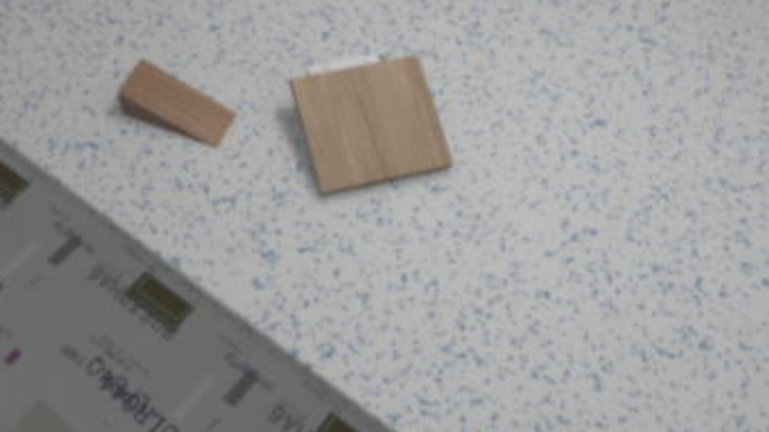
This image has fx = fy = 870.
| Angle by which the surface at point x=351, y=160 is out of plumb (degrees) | 73 |
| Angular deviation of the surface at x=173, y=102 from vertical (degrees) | 71 |
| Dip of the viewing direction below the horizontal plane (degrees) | 57 |
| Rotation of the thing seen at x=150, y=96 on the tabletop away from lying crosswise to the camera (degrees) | 20 |
